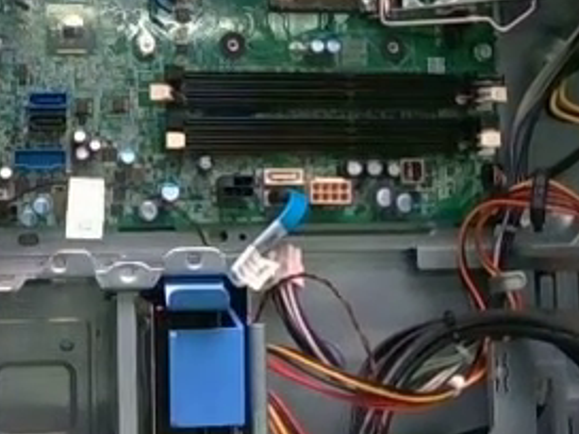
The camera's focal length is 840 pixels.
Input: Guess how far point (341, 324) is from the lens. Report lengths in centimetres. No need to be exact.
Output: About 40 centimetres
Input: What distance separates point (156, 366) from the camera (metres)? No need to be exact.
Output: About 0.23 metres
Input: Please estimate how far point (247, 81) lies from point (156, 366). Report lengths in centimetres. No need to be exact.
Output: About 18 centimetres
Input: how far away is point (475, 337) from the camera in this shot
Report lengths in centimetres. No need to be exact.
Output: About 35 centimetres
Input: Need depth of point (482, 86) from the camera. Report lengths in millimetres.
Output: About 390 millimetres
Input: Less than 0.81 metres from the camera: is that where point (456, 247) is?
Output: Yes
